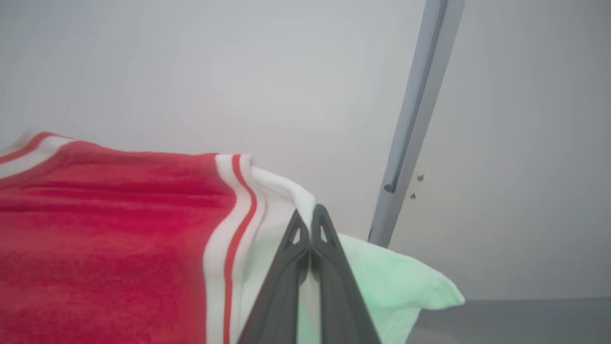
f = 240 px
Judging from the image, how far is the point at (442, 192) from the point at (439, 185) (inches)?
0.8

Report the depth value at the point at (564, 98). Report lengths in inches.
13.2

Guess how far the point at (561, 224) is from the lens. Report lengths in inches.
18.4

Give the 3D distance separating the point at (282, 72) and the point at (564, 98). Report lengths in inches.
16.8

